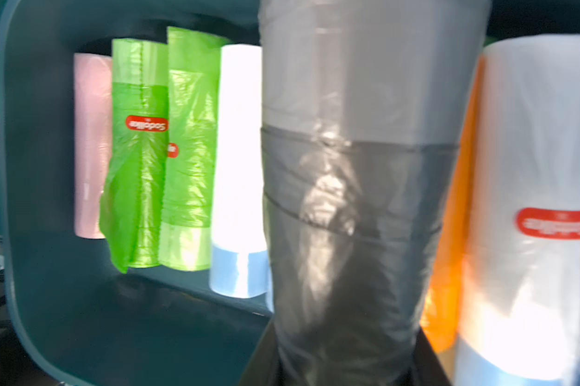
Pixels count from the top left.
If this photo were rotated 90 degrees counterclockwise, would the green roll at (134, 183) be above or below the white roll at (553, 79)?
Below
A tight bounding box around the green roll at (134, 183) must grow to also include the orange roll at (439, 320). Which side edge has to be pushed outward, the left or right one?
Right
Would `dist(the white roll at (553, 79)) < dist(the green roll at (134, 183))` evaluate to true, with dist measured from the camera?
Yes
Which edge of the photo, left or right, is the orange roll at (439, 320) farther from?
Left
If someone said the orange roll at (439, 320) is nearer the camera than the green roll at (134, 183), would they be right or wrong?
Right
